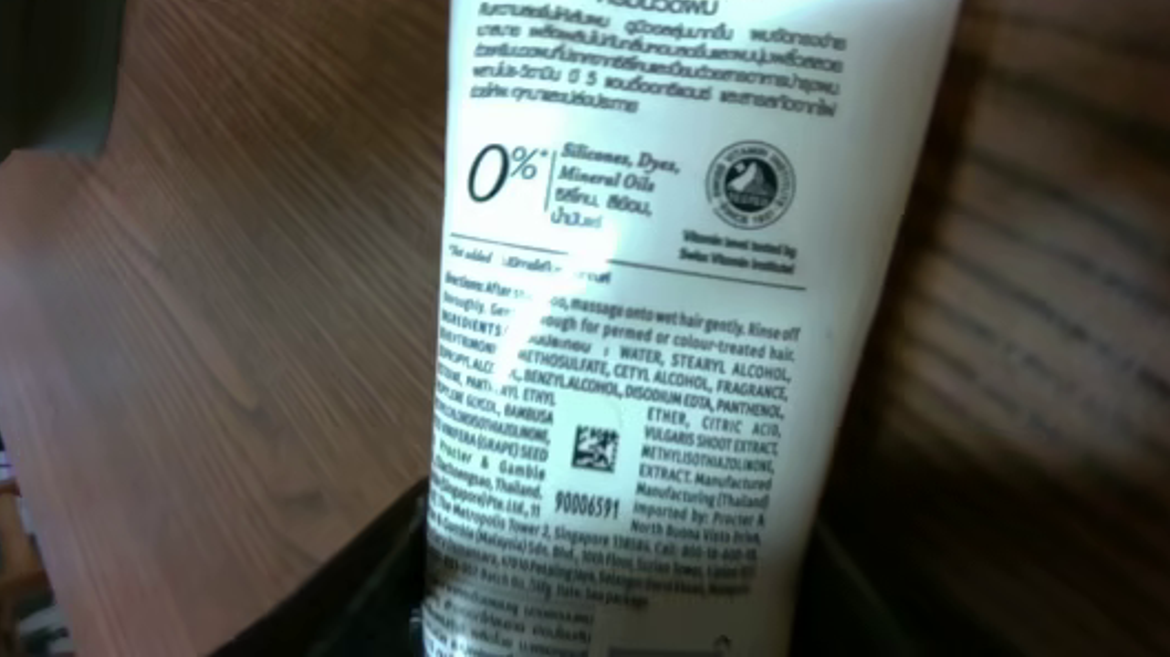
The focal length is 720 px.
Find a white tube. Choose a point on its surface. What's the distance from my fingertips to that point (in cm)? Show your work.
Where the fingertips would meet: pixel (613, 519), depth: about 9.5 cm
White tube: pixel (706, 3), depth: about 6.6 cm
Ahead = object depth - fingertip depth = 6.6 - 9.5 = -2.9 cm
Right of the fingertips: about 0.9 cm
Down from the fingertips: about -5.8 cm
Total distance = sqrt(ahead^2 + right^2 + down^2) = sqrt((-2.9)^2 + 0.9^2 + (-5.8)^2) = 6.5 cm
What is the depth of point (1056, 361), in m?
0.084
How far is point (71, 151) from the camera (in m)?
0.308
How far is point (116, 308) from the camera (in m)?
0.306
